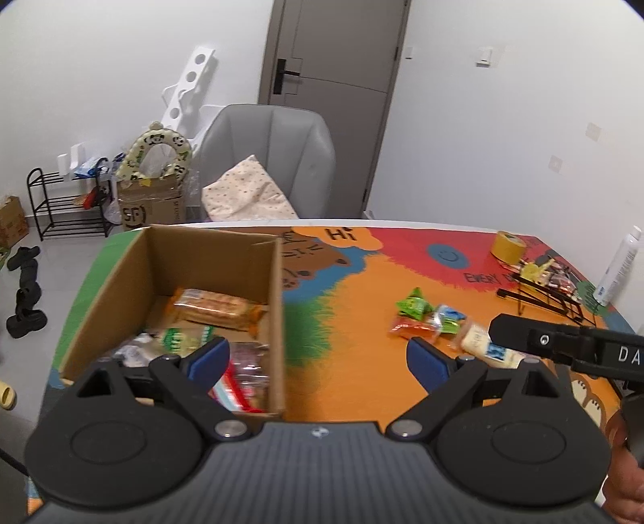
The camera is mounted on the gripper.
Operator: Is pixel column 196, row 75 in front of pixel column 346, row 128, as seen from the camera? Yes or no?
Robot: yes
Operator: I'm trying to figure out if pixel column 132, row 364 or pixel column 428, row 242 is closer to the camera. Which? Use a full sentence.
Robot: Comparing pixel column 132, row 364 with pixel column 428, row 242, the nearer to the camera is pixel column 132, row 364.
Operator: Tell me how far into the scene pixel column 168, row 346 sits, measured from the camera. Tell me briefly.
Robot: The depth of pixel column 168, row 346 is 10.1 in.
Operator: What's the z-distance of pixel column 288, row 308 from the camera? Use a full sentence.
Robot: The distance between the lens and pixel column 288, row 308 is 15.0 in.
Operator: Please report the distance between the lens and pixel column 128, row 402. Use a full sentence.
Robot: From the lens, pixel column 128, row 402 is about 2.4 in away.
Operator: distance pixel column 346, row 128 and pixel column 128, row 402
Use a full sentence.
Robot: From pixel column 346, row 128 to pixel column 128, row 402 it is 81.7 in.
